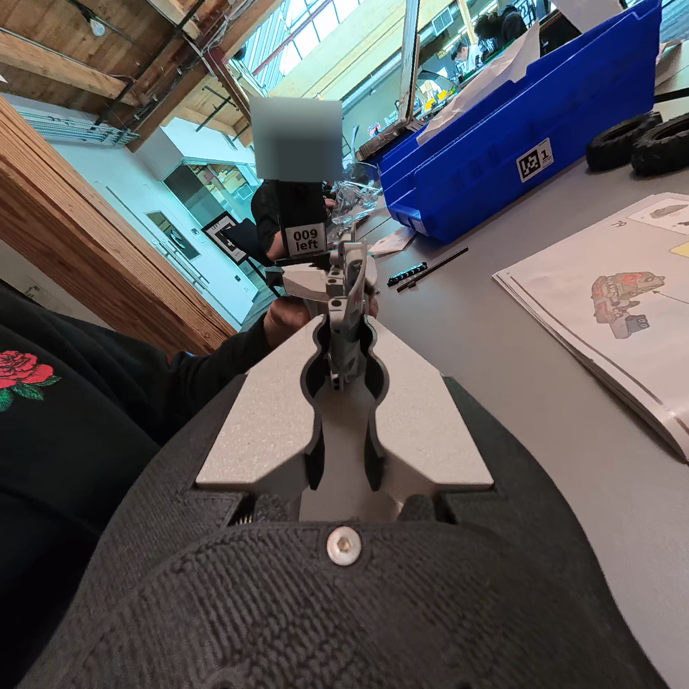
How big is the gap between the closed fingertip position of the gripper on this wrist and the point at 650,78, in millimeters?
464

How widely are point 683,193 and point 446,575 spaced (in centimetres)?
32.4

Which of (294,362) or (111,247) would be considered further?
(111,247)

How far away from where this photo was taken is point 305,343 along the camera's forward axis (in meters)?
0.11

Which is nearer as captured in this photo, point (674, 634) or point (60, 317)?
point (674, 634)

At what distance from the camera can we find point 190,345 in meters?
0.81

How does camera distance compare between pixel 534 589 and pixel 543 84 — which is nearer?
pixel 534 589

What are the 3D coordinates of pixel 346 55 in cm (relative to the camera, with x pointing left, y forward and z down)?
(-2.7, 487.3, -487.2)

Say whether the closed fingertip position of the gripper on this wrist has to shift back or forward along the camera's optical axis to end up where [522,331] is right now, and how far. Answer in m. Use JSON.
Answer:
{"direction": "forward", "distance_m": 0.054}

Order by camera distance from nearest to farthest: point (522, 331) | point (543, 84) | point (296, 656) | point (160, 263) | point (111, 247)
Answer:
point (296, 656) < point (522, 331) < point (543, 84) < point (111, 247) < point (160, 263)

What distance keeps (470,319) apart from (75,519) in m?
0.33

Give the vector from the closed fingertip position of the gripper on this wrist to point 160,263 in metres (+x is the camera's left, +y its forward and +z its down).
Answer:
(0.529, 0.678, -0.219)

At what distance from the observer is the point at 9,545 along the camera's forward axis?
6.80 inches

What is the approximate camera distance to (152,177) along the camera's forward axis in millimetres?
4373

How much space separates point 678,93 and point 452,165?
280 mm

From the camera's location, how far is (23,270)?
239.5cm

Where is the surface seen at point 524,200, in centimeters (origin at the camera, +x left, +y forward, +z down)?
(-22.2, 35.7, -17.7)

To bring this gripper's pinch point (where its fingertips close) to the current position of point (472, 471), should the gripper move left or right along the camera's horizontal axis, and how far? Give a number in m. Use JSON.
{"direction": "right", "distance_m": 0.029}

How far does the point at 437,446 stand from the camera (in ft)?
0.23

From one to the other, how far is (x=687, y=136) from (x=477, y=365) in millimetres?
241

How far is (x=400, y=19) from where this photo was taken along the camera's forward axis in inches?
178.67

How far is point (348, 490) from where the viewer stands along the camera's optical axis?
0.19 m

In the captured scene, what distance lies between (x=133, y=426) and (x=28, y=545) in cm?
11.4

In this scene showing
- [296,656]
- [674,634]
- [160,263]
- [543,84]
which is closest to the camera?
[296,656]

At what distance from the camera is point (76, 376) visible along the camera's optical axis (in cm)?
27.1

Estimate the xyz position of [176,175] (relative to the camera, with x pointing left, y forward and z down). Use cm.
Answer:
(270.8, 464.5, -271.3)

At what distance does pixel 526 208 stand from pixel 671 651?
373 mm
